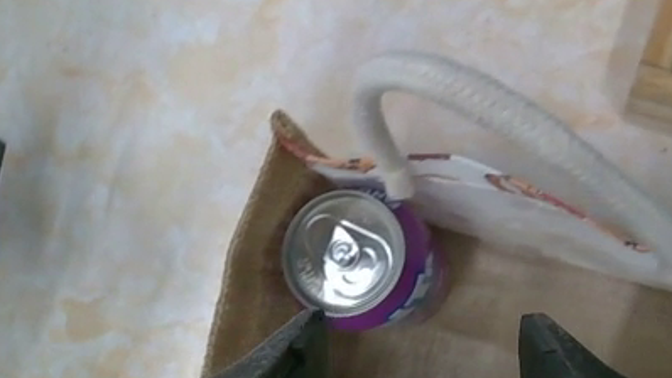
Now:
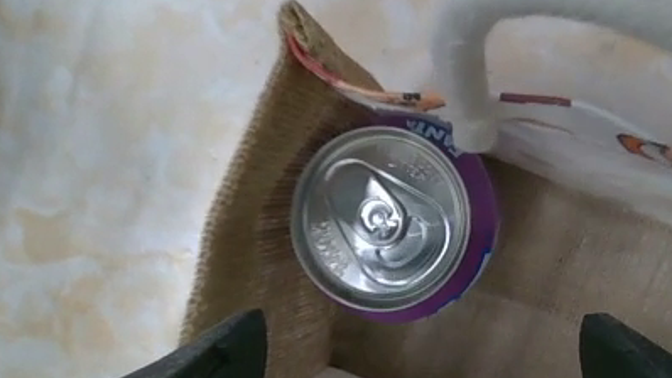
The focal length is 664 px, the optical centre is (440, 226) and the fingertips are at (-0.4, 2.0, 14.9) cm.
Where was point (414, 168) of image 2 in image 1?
[365, 217]
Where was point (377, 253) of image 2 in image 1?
[343, 277]
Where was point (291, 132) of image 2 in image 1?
[280, 195]
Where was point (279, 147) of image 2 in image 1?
[273, 205]
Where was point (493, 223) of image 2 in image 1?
[424, 253]
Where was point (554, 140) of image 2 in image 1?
[456, 192]
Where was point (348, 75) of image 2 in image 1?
[315, 153]
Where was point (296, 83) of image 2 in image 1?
[282, 162]
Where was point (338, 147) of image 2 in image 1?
[313, 208]
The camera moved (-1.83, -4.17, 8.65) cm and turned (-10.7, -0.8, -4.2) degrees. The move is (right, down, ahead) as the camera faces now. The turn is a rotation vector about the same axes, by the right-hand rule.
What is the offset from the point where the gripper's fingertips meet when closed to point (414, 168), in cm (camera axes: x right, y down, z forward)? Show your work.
Match in image 1: (365, 217)
Lens distortion: small
Corrected for the turn = (365, 217) rotated by (10.7, 0.8, 4.2) degrees = (378, 86)
Parallax in y = 86 − 168 = -82 px
Pixels from centre = 86 − 226 = -140 px
Depth = (focal length × move down − pixels from centre × move ahead) ÷ parallax = (664 × (-4.17) − (-140) × 8.65) ÷ (-82) = (-2768.88 − (-1211)) ÷ (-82) = -1557.88 ÷ (-82) = 19.0 cm
Right of the camera = (x − centre x) × depth ÷ focal length = (414 − 440) × 19.0 ÷ 664 = -0.7 cm
Down from the camera = (y − centre y) × depth ÷ focal length = (168 − 226) × 19.0 ÷ 664 = -1.7 cm
Offset = (right, down, depth) − fingertips = (-0.7, -1.7, 19.0) − (-0.4, 2.0, 14.9) = (-0.3, -3.7, 4.1) cm
Between the fingers? no
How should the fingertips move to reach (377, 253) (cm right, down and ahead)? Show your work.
Match in image 1: (343, 277)
Lens distortion: small
Corrected for the turn = (343, 277) rotated by (10.7, 0.8, 4.2) degrees = (353, 146)
Parallax in y = 146 − 253 = -107 px
Pixels from centre = 146 − 226 = -80 px
Depth = (focal length × move down − pixels from centre × move ahead) ÷ parallax = (664 × (-4.17) − (-80) × 8.65) ÷ (-107) = (-2768.88 − (-692)) ÷ (-107) = -2076.88 ÷ (-107) = 19.4 cm
Right of the camera = (x − centre x) × depth ÷ focal length = (377 − 440) × 19.4 ÷ 664 = -1.8 cm
Down from the camera = (y − centre y) × depth ÷ focal length = (253 − 226) × 19.4 ÷ 664 = 0.8 cm
Offset = (right, down, depth) − fingertips = (-1.8, 0.8, 19.4) − (-0.4, 2.0, 14.9) = (-1.4, -1.2, 4.5) cm
Between the fingers? no
